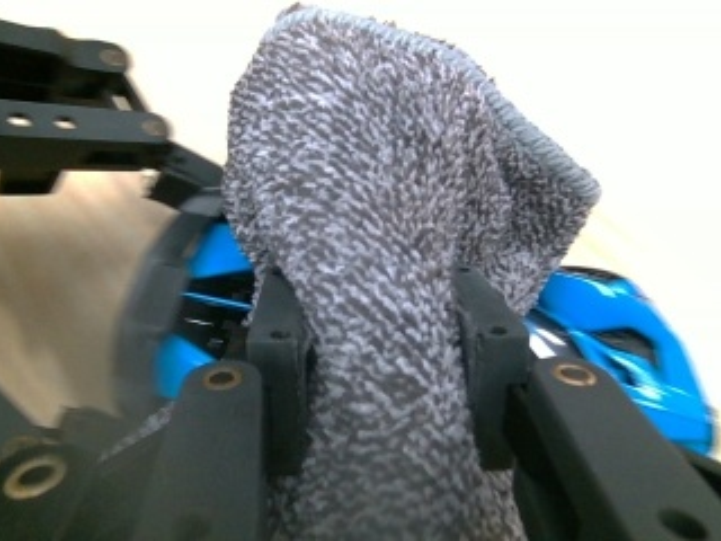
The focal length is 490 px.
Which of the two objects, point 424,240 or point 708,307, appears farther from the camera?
point 708,307

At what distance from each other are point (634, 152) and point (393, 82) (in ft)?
0.414

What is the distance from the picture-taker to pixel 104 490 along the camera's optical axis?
5.5cm

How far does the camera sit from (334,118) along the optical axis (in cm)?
8.4

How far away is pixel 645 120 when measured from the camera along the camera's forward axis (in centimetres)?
18.3

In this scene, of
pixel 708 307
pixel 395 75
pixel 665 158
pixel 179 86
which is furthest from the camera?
pixel 179 86

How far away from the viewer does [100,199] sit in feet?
0.584

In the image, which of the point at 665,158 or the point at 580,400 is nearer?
the point at 580,400

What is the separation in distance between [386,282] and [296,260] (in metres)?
0.015

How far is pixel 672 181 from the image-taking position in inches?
6.77

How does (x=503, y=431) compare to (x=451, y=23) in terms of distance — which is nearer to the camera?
(x=503, y=431)

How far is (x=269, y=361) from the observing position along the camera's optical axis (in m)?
0.066

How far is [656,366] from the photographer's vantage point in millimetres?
128

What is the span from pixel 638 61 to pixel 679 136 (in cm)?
3.7

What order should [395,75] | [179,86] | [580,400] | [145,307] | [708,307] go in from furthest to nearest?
1. [179,86]
2. [708,307]
3. [145,307]
4. [395,75]
5. [580,400]

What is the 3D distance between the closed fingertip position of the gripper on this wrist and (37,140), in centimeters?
8.7

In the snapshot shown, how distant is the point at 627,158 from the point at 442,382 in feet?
0.475

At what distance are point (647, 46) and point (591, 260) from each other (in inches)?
3.91

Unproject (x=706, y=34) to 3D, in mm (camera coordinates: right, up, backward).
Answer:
(133, 91, -199)

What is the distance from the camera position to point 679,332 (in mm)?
151

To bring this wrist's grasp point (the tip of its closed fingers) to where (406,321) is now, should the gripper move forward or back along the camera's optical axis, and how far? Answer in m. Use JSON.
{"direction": "back", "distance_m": 0.042}

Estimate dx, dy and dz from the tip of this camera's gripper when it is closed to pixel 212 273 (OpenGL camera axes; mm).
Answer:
(-41, 5, -20)

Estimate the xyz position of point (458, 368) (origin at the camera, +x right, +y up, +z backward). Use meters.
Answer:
(0.014, -0.014, -0.072)

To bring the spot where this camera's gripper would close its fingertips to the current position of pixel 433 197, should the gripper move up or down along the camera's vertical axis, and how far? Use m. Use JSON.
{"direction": "up", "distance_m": 0.019}

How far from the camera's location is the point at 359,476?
2.58 inches

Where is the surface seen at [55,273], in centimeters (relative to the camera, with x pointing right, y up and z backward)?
(-10.8, -0.1, -16.5)
